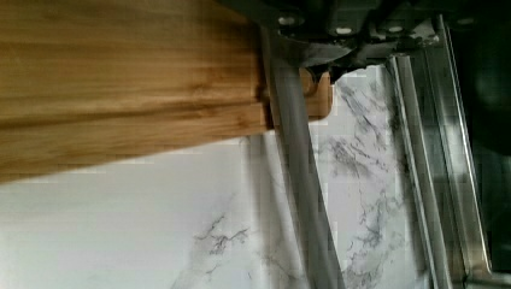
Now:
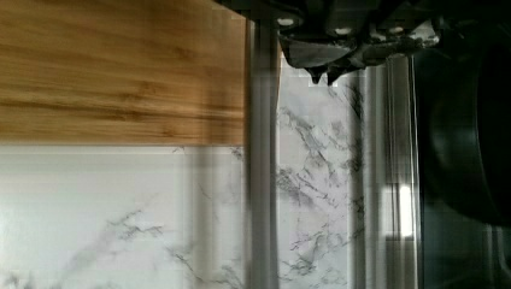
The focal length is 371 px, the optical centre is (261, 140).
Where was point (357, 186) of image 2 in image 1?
[400, 145]
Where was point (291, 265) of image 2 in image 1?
[363, 239]
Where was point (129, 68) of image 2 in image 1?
[192, 52]
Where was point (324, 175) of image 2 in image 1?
[372, 140]
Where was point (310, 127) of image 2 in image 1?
[352, 91]
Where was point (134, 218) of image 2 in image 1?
[219, 226]
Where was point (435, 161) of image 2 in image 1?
[480, 104]
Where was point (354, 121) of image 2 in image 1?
[388, 78]
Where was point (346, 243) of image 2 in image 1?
[401, 205]
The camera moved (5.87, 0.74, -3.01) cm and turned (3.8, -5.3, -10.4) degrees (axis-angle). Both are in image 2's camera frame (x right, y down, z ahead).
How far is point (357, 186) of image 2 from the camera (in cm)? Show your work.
In image 1: (400, 145)
Lens distortion: small
Without the rotation = (400, 145) rotated by (-3.8, 5.3, 10.4) degrees = (436, 200)
Shift in x = 436 - 357 = 79 px
Pixels from centre = 436 - 261 = 175 px
Depth = (focal length · move right - pixels from centre · move ahead) / shift = (371 · 5.87 - 175 · (-3.01)) / 79 = (2177.77 - (-526.75)) / 79 = 2704.52 / 79 = 34.2 cm
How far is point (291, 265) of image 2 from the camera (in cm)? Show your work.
In image 1: (363, 239)
Lens distortion: small
Without the rotation = (363, 239) rotated by (-3.8, 5.3, 10.4) degrees = (380, 290)
Shift in x = 380 - 291 = 89 px
Pixels from centre = 380 - 261 = 119 px
Depth = (focal length · move right - pixels from centre · move ahead) / shift = (371 · 5.87 - 119 · (-3.01)) / 89 = (2177.77 - (-358.19)) / 89 = 2535.96 / 89 = 28.5 cm
